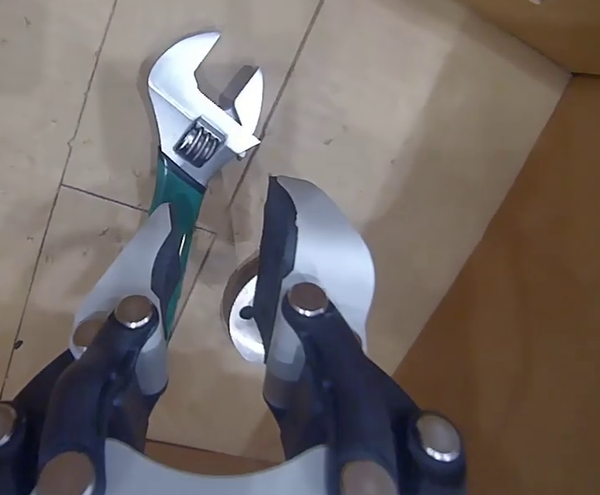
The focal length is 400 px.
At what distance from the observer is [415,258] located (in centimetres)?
18.4

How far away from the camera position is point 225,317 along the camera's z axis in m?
0.169

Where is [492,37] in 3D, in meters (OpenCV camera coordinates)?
(0.070, -0.077, 0.150)

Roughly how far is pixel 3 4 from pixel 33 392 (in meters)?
0.111

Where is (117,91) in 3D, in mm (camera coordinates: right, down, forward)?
(-60, -51, 119)

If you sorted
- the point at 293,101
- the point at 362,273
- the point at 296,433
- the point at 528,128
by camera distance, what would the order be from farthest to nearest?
the point at 528,128 > the point at 293,101 > the point at 362,273 > the point at 296,433

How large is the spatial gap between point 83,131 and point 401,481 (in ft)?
0.422

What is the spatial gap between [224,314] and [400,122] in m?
0.104

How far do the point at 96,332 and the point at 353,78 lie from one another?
0.117 m

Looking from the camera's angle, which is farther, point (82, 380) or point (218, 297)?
point (218, 297)

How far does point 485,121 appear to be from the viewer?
0.165 metres

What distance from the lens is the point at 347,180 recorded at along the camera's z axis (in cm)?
15.8

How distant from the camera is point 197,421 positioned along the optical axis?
19.3 cm

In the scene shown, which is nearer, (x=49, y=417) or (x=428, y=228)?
(x=49, y=417)

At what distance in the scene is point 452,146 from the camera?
0.543ft

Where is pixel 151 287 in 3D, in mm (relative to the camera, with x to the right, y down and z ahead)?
(-37, 10, 95)

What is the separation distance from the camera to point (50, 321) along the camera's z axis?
0.488 feet

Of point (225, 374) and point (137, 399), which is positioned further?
point (225, 374)

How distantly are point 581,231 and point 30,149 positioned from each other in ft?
0.640

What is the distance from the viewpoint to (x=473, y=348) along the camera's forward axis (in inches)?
7.15

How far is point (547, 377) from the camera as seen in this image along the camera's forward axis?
0.154 m

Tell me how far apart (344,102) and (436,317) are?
112 millimetres

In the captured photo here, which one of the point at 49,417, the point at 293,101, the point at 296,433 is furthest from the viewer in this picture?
the point at 293,101
